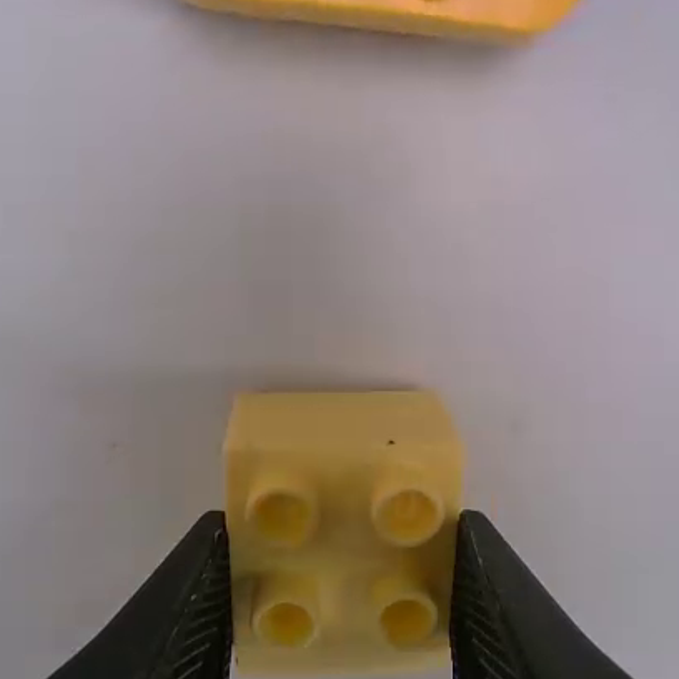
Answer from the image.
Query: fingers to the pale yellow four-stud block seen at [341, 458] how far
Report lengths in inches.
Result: Estimated at 0.8 in.
